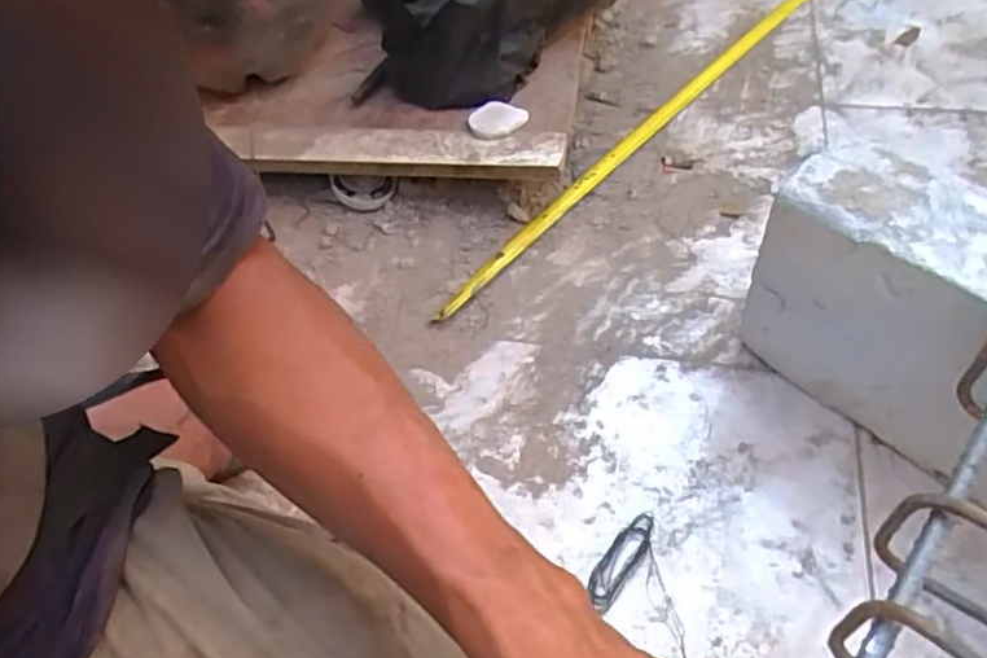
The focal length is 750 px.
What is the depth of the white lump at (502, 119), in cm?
79.2
